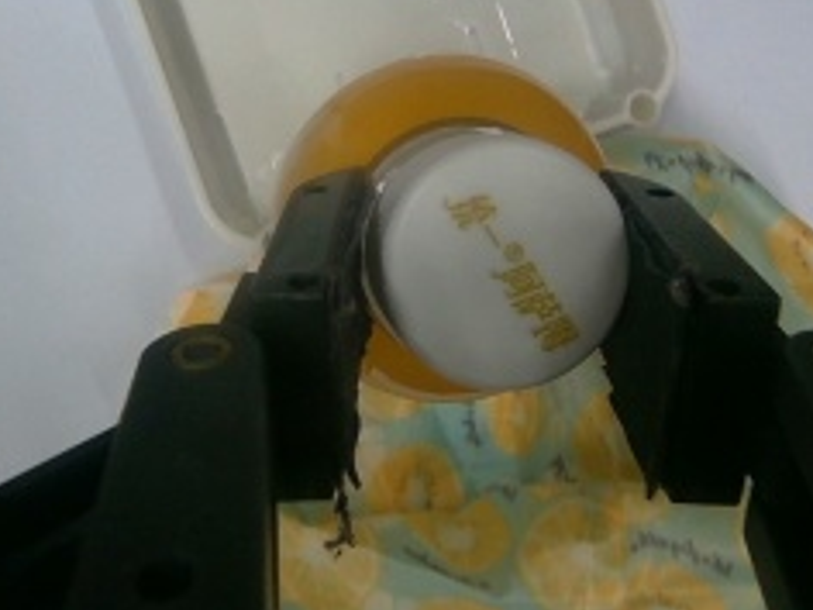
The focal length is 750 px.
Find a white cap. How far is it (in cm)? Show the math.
Pixel: (494, 242)
Edge pixels: (366, 260), (625, 260)
Apparent size = 625 − 366 = 259 px
Physical size ≈ 3.2 cm
Distance = focal length × physical size / apparent size = 750 × 3.2 / 259 = 9.3 cm
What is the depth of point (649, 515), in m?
0.282
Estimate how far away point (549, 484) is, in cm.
31.5
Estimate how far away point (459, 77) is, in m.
0.137
